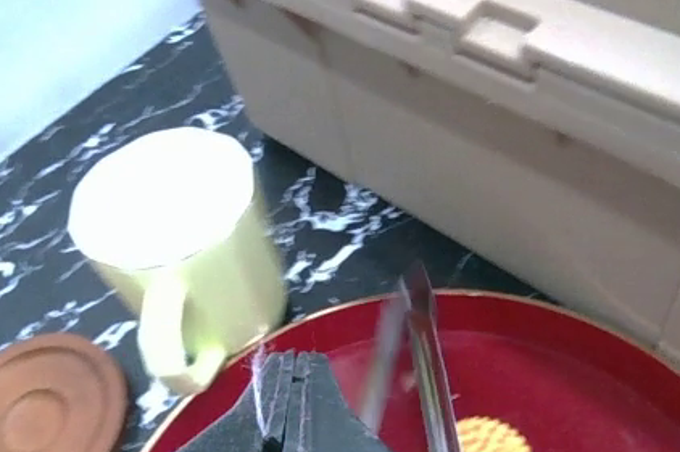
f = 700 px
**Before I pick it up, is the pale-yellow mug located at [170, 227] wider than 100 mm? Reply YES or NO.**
NO

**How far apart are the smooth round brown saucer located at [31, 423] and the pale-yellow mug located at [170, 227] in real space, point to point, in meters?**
Close to 0.161 m.

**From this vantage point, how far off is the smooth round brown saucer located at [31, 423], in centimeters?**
38.1 cm, roughly.

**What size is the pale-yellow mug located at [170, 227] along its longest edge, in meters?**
close to 0.111 m

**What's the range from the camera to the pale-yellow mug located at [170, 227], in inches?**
About 11.7 in.

